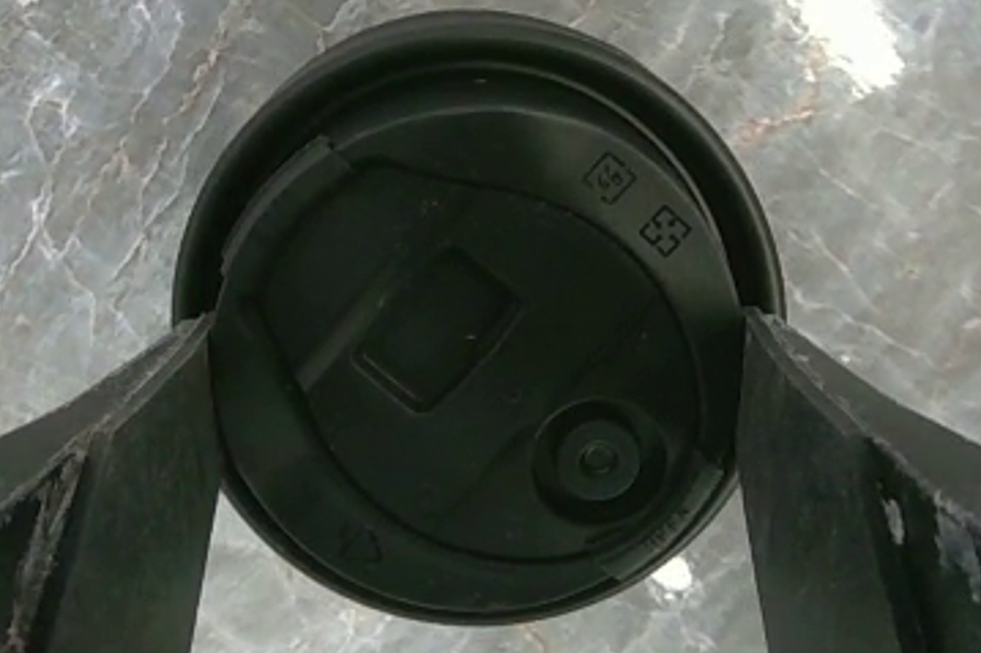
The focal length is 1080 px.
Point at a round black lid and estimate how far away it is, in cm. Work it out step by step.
Location: (476, 258)
Endpoints: (391, 608), (550, 25)
Size in pixels = √((550 − 391)² + (608 − 25)²) = 604 px
Real size ≈ 8.4 cm
Distance from the camera = focal length × real size ÷ size in pixels = 1080 × 8.4 ÷ 604 = 15.0 cm
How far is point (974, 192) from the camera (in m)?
0.25
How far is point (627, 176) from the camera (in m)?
0.14
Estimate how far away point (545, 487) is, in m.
0.15
